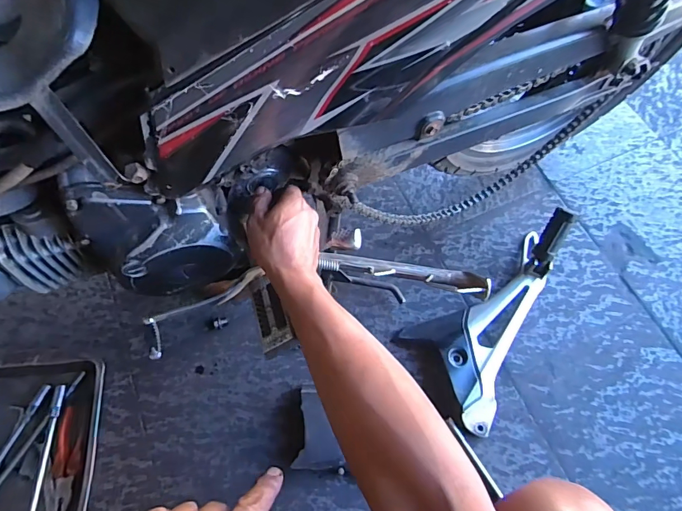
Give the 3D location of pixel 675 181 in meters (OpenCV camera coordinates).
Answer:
(0.694, -0.154, 0.837)

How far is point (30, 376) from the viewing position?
0.721 meters

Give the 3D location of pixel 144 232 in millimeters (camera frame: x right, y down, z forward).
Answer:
(-192, -22, 414)

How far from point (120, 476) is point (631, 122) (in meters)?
1.197

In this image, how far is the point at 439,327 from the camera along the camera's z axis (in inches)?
27.76

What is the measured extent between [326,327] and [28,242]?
0.314 metres

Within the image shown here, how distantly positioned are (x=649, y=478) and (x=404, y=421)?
22.84 inches

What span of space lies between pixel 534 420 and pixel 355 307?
351mm

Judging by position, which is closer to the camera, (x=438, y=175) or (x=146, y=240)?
(x=146, y=240)

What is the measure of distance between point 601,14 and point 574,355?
1.711ft

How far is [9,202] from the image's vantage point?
0.384 metres

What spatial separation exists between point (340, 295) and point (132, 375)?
382 millimetres

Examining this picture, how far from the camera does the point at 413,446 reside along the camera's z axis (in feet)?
0.996

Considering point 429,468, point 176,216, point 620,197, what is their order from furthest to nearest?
1. point 620,197
2. point 176,216
3. point 429,468

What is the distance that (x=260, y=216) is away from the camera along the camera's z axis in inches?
17.44

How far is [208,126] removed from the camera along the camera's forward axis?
13.40 inches

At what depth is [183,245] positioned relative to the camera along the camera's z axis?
426 mm

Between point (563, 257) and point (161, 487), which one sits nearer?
point (161, 487)

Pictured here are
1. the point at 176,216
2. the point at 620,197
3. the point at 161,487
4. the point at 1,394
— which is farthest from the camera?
the point at 620,197

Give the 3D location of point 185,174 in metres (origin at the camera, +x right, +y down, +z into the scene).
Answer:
(-0.141, -0.074, 0.384)

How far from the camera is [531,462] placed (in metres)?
0.648

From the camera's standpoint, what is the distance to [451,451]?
30.8 cm

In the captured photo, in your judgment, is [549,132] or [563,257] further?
[563,257]
